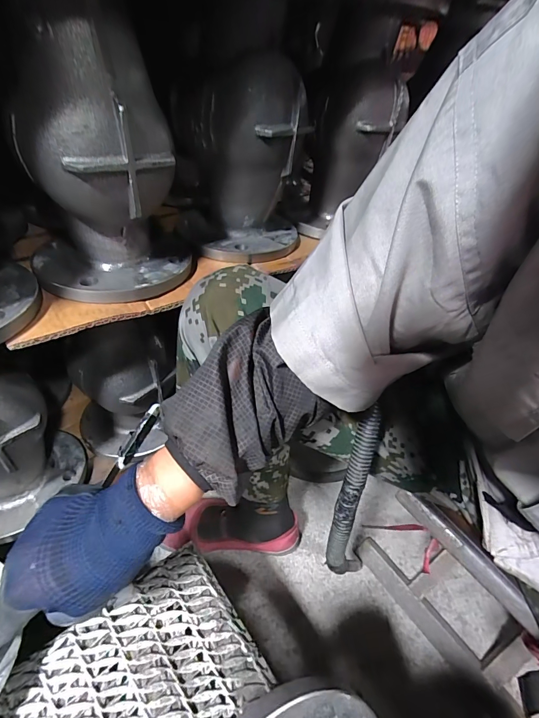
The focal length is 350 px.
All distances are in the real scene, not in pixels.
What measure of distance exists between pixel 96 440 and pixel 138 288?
29.8 centimetres

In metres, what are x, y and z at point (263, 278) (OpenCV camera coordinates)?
(-0.006, -0.081, 0.350)

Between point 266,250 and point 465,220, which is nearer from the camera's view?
point 465,220

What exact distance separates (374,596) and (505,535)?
0.356m

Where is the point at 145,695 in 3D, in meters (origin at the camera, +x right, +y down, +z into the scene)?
(-0.110, 0.298, 0.308)

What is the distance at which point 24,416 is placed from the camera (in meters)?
0.384

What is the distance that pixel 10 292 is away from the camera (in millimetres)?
328

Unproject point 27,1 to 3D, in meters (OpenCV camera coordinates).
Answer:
(-0.167, -0.246, 0.238)

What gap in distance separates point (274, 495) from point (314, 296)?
35.6 centimetres

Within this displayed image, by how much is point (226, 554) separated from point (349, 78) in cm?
69.7

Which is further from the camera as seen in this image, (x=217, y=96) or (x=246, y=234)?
(x=246, y=234)

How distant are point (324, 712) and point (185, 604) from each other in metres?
0.175

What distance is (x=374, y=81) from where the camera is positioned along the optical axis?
1.407 feet

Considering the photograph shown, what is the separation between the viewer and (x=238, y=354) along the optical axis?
272 millimetres

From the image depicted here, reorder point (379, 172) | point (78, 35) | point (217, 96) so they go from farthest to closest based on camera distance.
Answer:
point (217, 96), point (78, 35), point (379, 172)

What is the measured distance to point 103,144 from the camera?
0.279 metres

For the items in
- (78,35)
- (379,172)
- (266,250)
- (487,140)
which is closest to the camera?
(487,140)

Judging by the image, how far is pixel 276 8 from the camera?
12.19 inches

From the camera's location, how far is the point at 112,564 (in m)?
0.244

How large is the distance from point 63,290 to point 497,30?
1.220 feet

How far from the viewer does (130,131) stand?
0.932ft

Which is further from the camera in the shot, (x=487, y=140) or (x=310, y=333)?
(x=310, y=333)

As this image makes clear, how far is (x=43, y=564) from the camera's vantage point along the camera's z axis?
0.237 m
